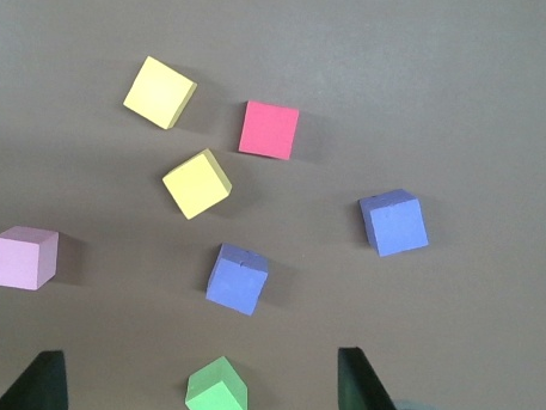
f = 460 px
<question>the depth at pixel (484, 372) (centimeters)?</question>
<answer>Around 67.4 cm.</answer>
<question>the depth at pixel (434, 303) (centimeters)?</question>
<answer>Around 64.9 cm.</answer>
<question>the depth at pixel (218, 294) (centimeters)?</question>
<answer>Around 57.5 cm.</answer>
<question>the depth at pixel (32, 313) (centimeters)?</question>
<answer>Around 63.3 cm.</answer>
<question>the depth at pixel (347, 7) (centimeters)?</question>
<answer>Around 56.0 cm.</answer>
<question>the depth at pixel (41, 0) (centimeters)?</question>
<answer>Around 54.2 cm.</answer>
